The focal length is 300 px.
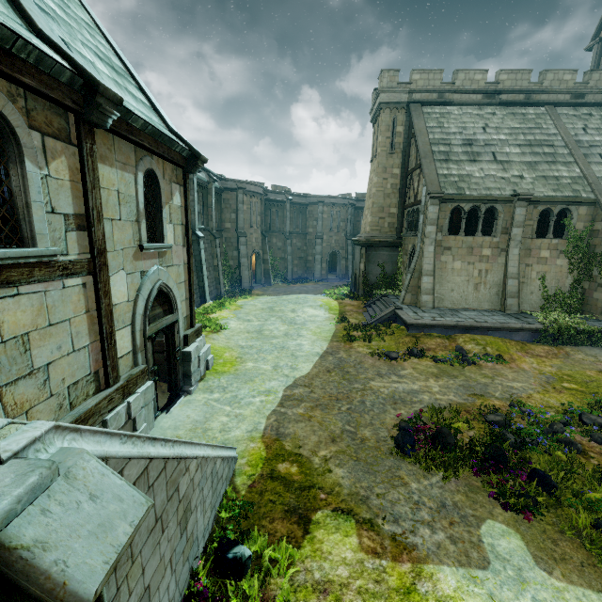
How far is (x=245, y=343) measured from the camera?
580 inches

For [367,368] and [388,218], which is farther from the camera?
[388,218]

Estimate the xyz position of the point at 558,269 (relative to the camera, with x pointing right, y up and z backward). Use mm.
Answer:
(15358, 1881, -17969)

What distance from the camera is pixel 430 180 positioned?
58.8 ft

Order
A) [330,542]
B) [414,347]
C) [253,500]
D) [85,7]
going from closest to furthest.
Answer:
[330,542] < [253,500] < [85,7] < [414,347]

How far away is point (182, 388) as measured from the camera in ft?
32.1

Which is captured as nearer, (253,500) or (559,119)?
(253,500)

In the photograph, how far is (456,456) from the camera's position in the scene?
689cm

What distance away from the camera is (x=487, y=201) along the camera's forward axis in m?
17.6

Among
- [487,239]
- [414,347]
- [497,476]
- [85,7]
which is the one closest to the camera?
[497,476]

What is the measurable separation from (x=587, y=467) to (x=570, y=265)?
51.6 ft

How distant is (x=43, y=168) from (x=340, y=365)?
35.9ft

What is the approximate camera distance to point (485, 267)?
18.2 metres

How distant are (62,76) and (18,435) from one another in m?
5.50

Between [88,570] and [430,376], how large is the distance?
12015mm

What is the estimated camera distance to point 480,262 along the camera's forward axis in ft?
59.7

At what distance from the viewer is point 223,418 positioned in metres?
8.72

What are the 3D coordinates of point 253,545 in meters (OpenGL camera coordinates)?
(-0.78, -4.02, -4.96)

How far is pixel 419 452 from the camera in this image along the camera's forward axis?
7.53 m

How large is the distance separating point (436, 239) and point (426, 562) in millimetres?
16654

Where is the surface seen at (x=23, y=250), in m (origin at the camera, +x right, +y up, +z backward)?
(-4.03, 0.73, -4.36)

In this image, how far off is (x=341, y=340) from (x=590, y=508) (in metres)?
10.6

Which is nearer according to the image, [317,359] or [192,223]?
[317,359]
